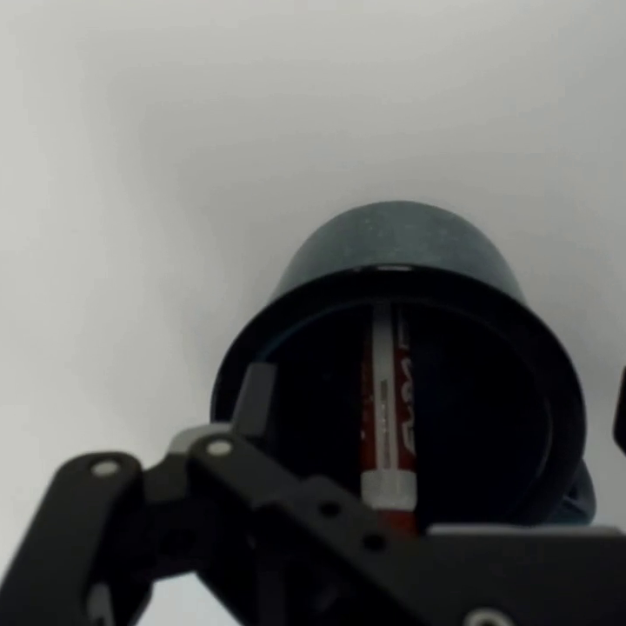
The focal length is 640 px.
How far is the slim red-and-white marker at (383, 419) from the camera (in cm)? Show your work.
Actual span ~ 1.5 cm
Opposite edges: (362, 419), (413, 419)
Apparent span = 413 - 362 = 51 px
Distance from the camera = focal length * actual span / apparent span = 640 * 1.5 / 51 = 18.8 cm
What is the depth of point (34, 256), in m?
0.266
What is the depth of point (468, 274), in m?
0.157
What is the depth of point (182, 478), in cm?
11.3
